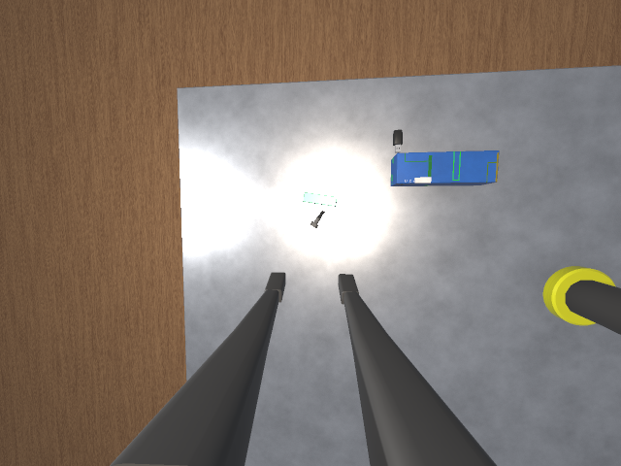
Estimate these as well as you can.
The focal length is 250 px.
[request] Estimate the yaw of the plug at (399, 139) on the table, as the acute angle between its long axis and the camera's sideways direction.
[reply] 89°.
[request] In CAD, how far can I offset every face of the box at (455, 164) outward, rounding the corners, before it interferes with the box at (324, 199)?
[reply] 4 in.
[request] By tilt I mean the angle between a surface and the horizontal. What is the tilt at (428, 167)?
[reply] 0°.
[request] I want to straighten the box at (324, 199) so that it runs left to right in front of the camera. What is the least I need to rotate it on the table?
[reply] 9°.
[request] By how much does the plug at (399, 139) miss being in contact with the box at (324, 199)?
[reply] 5 in.
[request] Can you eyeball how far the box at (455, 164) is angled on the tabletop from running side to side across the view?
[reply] 0°.
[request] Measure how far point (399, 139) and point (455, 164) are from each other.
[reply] 4 in.
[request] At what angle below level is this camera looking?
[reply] 82°.
